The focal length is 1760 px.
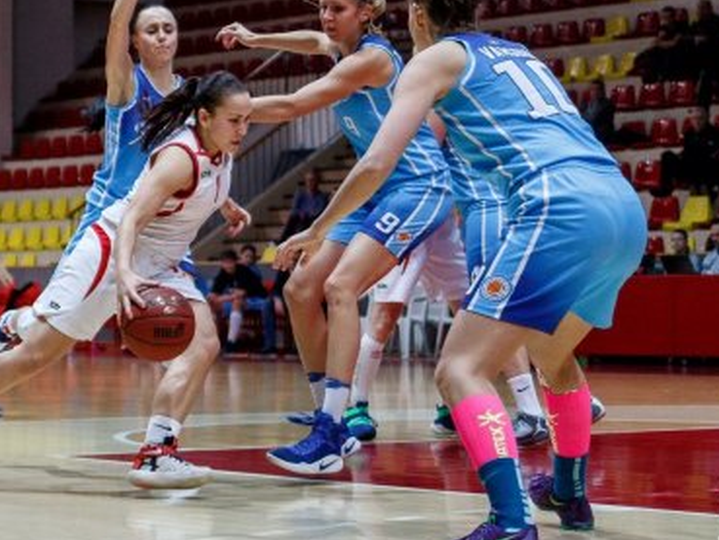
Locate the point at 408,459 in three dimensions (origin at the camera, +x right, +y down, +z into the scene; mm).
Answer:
(209, 814, 7619)

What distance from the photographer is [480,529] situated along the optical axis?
15.6 feet

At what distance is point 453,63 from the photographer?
5009mm

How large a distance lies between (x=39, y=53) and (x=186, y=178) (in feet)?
77.9

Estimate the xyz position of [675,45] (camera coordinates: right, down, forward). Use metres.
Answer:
(3.37, -2.39, 19.05)

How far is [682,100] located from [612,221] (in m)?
14.7

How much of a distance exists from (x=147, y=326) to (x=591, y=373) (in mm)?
9548

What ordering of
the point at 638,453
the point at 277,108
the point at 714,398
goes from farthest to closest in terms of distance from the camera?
1. the point at 714,398
2. the point at 638,453
3. the point at 277,108

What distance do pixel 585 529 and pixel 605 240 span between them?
106 centimetres

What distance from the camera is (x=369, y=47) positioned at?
7.00 meters

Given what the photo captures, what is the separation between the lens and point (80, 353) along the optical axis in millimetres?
19750

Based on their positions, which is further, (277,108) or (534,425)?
(534,425)

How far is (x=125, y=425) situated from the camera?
31.1 ft

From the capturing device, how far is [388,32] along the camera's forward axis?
2294 centimetres

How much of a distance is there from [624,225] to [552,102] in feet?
1.44

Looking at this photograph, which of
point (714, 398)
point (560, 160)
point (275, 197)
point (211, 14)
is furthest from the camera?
point (211, 14)

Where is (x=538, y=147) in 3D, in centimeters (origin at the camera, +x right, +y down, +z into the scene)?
(51, -35, 504)

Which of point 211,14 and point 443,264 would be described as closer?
point 443,264

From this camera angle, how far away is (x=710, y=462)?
24.0 feet

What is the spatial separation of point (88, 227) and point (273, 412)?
3.75 metres

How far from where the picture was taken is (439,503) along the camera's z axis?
608 cm

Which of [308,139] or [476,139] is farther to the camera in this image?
[308,139]

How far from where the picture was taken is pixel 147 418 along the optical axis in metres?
10.0
